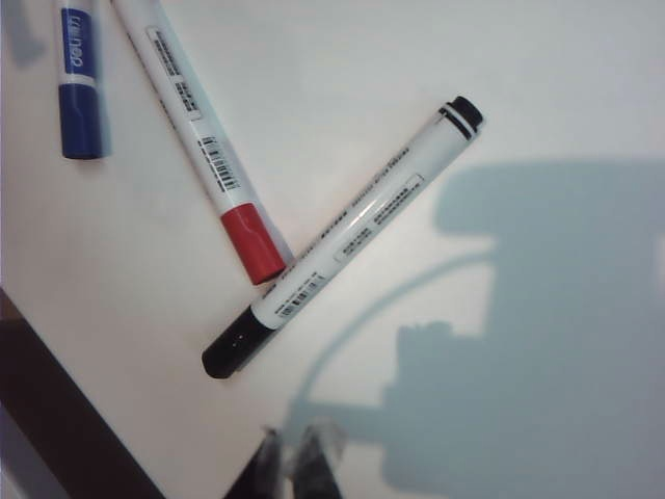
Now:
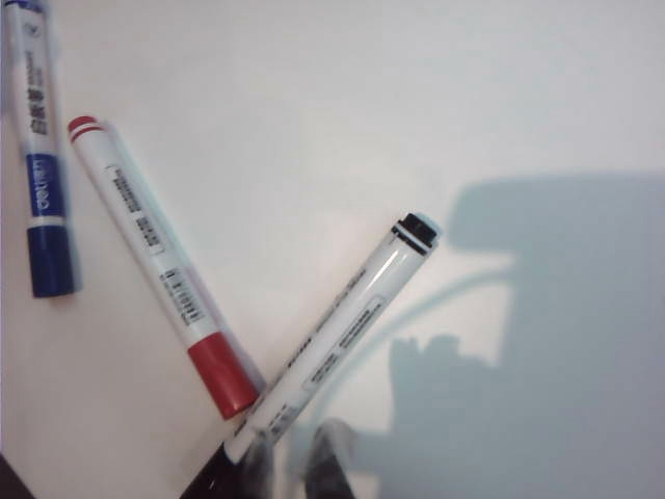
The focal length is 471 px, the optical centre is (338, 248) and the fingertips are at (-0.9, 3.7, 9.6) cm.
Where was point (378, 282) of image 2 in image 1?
[420, 161]
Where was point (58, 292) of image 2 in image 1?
[88, 154]
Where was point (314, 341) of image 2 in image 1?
[349, 215]
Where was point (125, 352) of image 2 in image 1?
[153, 220]
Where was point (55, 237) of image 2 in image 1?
[87, 97]
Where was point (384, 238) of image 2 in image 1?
[430, 120]
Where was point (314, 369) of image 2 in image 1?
[347, 241]
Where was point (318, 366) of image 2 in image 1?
[351, 238]
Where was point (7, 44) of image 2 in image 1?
out of view
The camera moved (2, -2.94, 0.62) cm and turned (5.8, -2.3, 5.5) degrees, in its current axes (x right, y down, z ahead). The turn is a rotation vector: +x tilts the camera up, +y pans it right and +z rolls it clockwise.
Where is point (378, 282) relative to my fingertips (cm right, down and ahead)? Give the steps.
Match in image 1: (420, 161)
Lens distortion: small
Corrected for the turn = (420, 161) rotated by (-5.8, 2.3, -5.5) degrees = (432, 201)
Disparity in y = 201 - 282 = -81 px
Pixels from centre = 201 - 248 = -47 px
Depth = (focal length × move down - pixels from centre × move ahead) / disparity = (471 × (-2.94) - (-47) × 0.62) / (-81) = (-1384.74 - (-29.14)) / (-81) = -1355.6 / (-81) = 16.7 cm
Right of the camera = (x - centre x) × depth / focal length = (378 - 338) × 16.7 / 471 = 1.4 cm
Down from the camera = (y - centre y) × depth / focal length = (282 - 248) × 16.7 / 471 = 1.2 cm
From the fingertips = (right, down, depth) - fingertips = (1.4, 1.2, 16.7) - (-0.9, 3.7, 9.6) = (2.3, -2.5, 7.1) cm
Is that point where the fingertips would close? no
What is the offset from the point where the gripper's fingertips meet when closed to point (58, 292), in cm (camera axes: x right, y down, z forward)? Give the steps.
Match in image 1: (88, 154)
Lens distortion: small
Corrected for the turn = (88, 154) rotated by (-5.8, 2.3, -5.5) degrees = (109, 227)
Disparity in y = 227 - 292 = -65 px
Pixels from centre = 227 - 248 = -21 px
Depth = (focal length × move down - pixels from centre × move ahead) / disparity = (471 × (-2.94) - (-21) × 0.62) / (-65) = (-1384.74 - (-13.02)) / (-65) = -1371.72 / (-65) = 21.1 cm
Right of the camera = (x - centre x) × depth / focal length = (58 - 338) × 21.1 / 471 = -12.5 cm
Down from the camera = (y - centre y) × depth / focal length = (292 - 248) × 21.1 / 471 = 2.0 cm
From the fingertips = (right, down, depth) - fingertips = (-12.5, 2.0, 21.1) - (-0.9, 3.7, 9.6) = (-11.6, -1.7, 11.5) cm
Is that point where the fingertips would close? no
